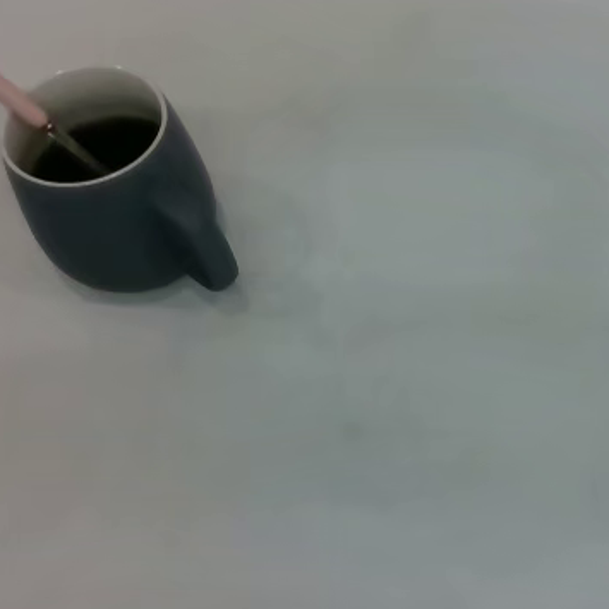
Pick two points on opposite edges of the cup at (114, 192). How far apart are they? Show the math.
Physical size ≈ 9.4 cm
Endpoints: (30, 227), (200, 157)
Size in the image = √((200 − 30)² + (227 − 157)²) = 184 px
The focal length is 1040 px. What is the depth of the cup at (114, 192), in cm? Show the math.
Distance from the camera = focal length × physical size / size in the image = 1040 × 9.4 / 184 = 53.1 cm
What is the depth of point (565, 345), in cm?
55.1
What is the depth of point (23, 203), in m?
0.529
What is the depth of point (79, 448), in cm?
52.4
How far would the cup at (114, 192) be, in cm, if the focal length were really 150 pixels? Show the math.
Distance from the camera = focal length × physical size / size in the image = 150 × 9.4 / 184 = 7.7 cm
